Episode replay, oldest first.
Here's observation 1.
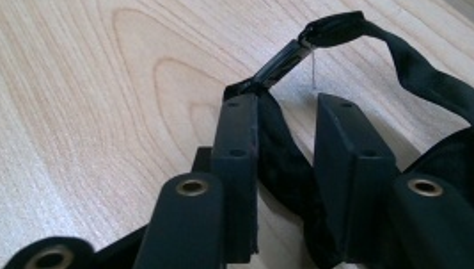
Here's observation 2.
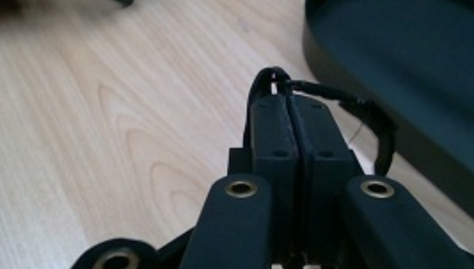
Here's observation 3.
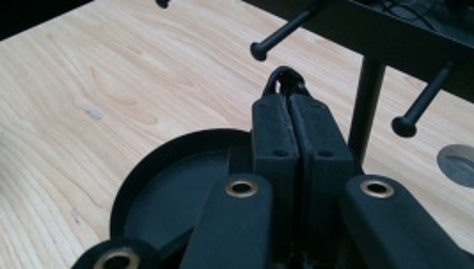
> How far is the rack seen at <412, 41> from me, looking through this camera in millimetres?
152 millimetres
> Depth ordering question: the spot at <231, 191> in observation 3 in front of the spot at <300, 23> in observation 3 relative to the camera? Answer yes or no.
yes
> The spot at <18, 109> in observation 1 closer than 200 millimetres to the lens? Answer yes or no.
yes
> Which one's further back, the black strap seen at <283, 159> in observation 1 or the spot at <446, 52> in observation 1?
the spot at <446, 52> in observation 1
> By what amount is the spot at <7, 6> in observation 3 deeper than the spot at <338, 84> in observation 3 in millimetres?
659 millimetres
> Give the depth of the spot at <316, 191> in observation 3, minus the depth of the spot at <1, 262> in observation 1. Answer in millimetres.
-25 millimetres
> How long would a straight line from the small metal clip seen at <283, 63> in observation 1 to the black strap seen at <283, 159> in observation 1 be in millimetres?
25 millimetres
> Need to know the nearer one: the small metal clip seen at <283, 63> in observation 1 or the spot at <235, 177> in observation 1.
the spot at <235, 177> in observation 1
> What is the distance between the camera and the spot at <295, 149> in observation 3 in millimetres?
87 millimetres
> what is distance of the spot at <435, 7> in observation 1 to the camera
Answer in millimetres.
132 millimetres
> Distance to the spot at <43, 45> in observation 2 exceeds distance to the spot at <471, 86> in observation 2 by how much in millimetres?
54 millimetres
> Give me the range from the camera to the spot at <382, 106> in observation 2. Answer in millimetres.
194 millimetres
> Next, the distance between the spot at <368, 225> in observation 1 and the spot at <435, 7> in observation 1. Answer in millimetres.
97 millimetres
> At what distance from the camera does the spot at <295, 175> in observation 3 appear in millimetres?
84 millimetres
